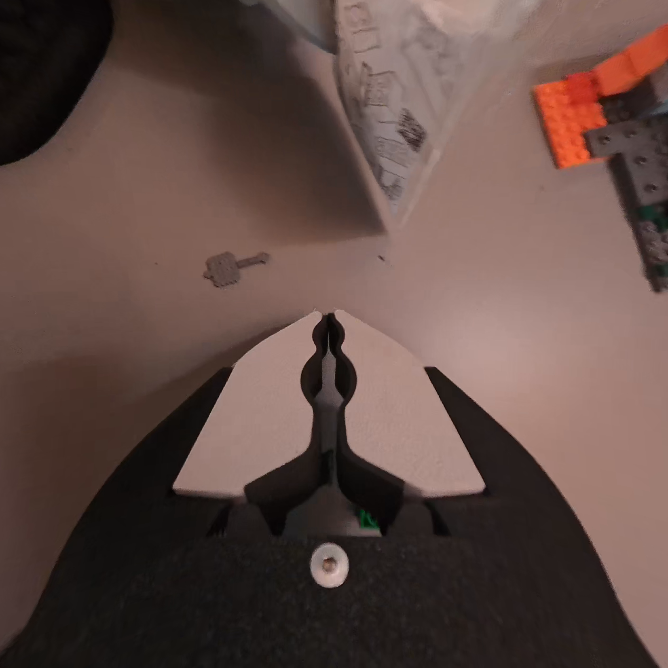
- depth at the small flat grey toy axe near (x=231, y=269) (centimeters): 16
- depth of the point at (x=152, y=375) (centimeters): 16
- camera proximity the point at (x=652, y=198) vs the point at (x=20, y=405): point at (x=20, y=405)
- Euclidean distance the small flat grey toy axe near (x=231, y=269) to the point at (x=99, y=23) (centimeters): 14
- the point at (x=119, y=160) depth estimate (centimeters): 16
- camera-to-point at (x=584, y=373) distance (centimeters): 17
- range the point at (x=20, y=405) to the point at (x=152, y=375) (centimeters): 6
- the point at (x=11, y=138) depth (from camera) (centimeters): 15
